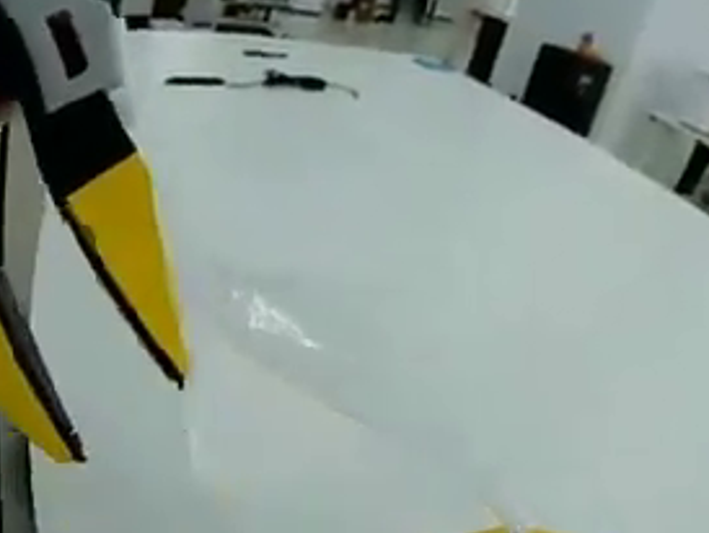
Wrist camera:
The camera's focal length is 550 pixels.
the point at (575, 216) camera depth = 79.5 cm.
distance camera to the point at (606, 241) = 73.6 cm.
the point at (86, 203) distance from lens = 11.2 cm.
more distant of the point at (658, 153) / the point at (304, 210) = The point at (658, 153).
the point at (368, 327) camera depth = 47.3 cm.
